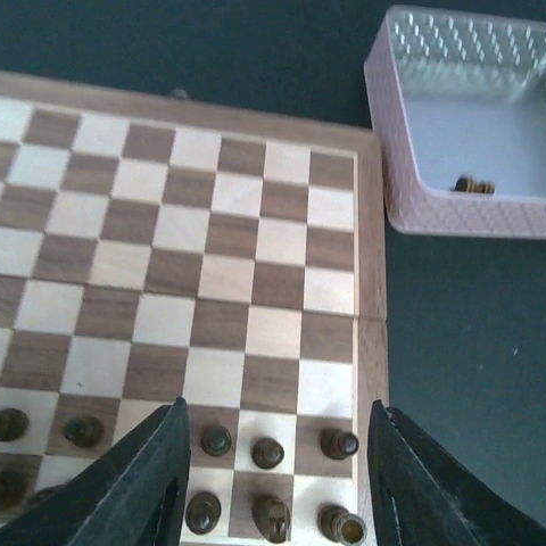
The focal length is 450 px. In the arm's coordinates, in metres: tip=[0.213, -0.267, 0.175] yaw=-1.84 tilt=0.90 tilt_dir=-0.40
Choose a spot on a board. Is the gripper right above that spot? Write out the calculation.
Board: at (164, 251)
Going straight down, the gripper lands at: (235, 460)
Offset right in the picture ~ -0.049 m
Offset up in the picture ~ 0.112 m
Picture right, in the arm's axes = (cos(yaw), sin(yaw)) = (cos(-1.84), sin(-1.84)) = (-0.266, -0.964)
Picture up, in the arm's axes = (-sin(yaw), cos(yaw)) = (0.964, -0.266)
Move = offset right * picture right + offset up * picture up = -0.049 * (-0.266, -0.964) + 0.112 * (0.964, -0.266) = (0.121, 0.017) m
New position = tip + move = (0.213, -0.267) + (0.121, 0.017) = (0.334, -0.250) m
Length of the move = sqrt(0.121**2 + 0.017**2) = 0.122 m
Lined up (within 0.02 m)? 0.122 >= 0.02, so no
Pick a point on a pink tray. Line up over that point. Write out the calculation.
Pink tray: at (481, 217)
Going straight down, the gripper lands at: (235, 460)
Offset right in the picture ~ 0.160 m
Offset up in the picture ~ 0.157 m
Picture right, in the arm's axes = (cos(yaw), sin(yaw)) = (cos(-1.84), sin(-1.84)) = (-0.266, -0.964)
Picture up, in the arm's axes = (-sin(yaw), cos(yaw)) = (0.964, -0.266)
Move = offset right * picture right + offset up * picture up = 0.160 * (-0.266, -0.964) + 0.157 * (0.964, -0.266) = (0.109, -0.196) m
New position = tip + move = (0.213, -0.267) + (0.109, -0.196) = (0.322, -0.463) m
Length of the move = sqrt(0.109**2 + (-0.196)**2) = 0.224 m
Lined up before the move (within 0.02 m)? 0.224 >= 0.02, so no
